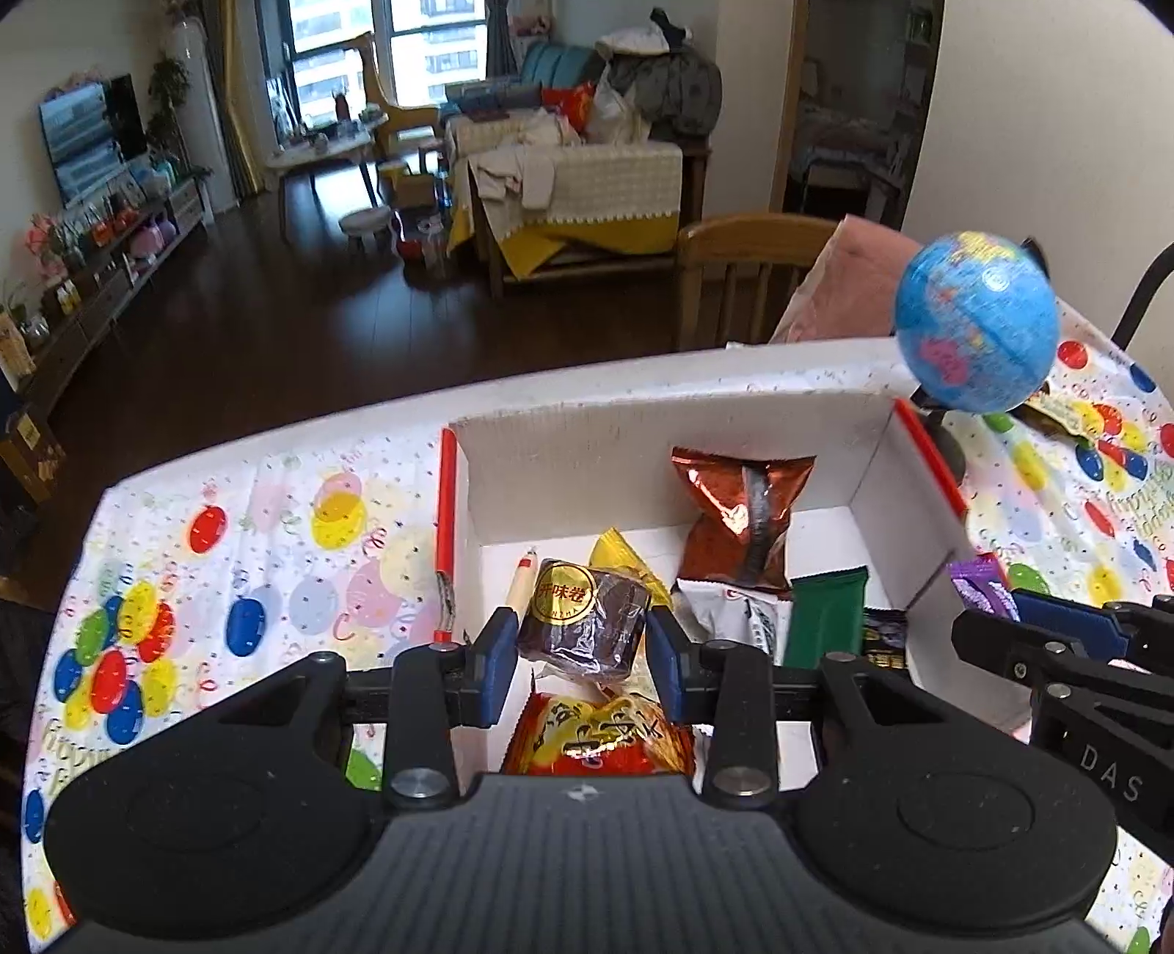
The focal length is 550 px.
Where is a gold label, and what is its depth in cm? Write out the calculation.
Pixel: (564, 591)
Endpoints: (556, 625), (573, 564)
Size in the image = √((573 - 556)² + (625 - 564)²) = 63 px
Physical size ≈ 1.8 cm
Depth = focal length × physical size / size in the image = 550 × 1.8 / 63 = 15.7 cm
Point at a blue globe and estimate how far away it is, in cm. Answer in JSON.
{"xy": [976, 319], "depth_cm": 27.8}
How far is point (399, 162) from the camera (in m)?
3.272
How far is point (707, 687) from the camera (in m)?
0.098
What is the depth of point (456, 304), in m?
2.053
